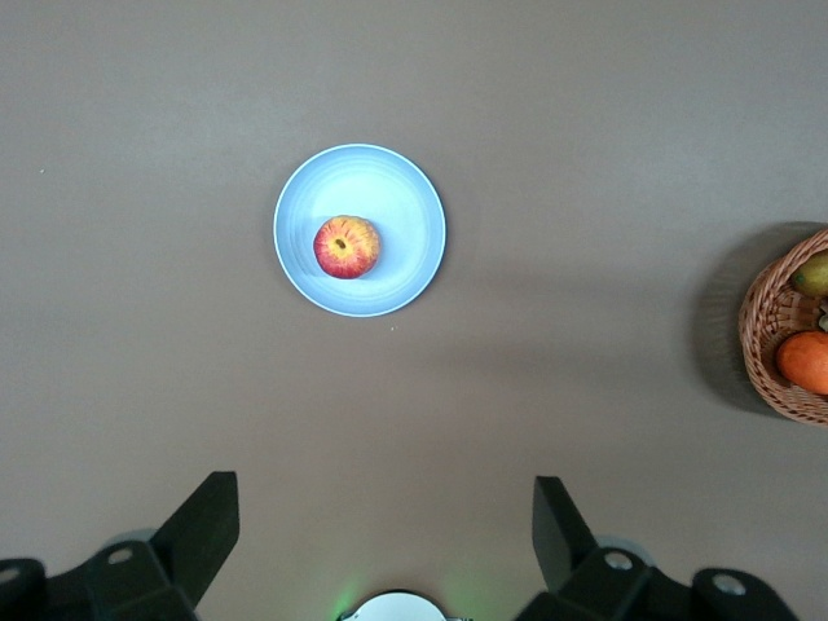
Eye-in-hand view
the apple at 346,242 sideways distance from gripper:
2.7 inches to the left
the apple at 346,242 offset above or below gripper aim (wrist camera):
4.3 inches up
